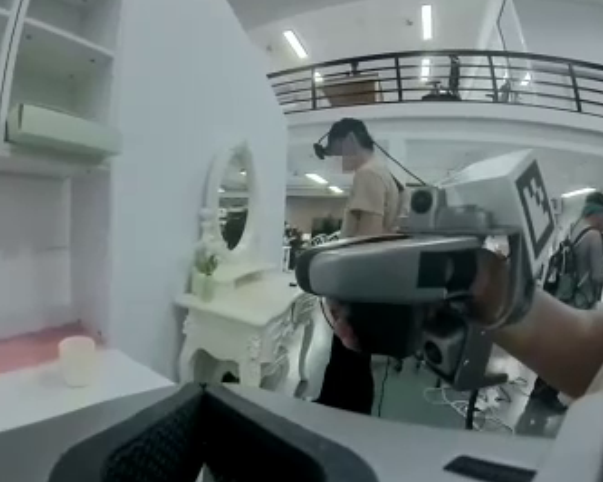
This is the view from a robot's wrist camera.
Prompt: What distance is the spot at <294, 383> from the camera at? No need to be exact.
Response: ~1.9 m

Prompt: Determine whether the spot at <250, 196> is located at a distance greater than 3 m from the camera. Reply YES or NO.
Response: NO

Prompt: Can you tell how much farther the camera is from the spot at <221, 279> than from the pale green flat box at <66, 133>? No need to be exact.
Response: ~0.9 m

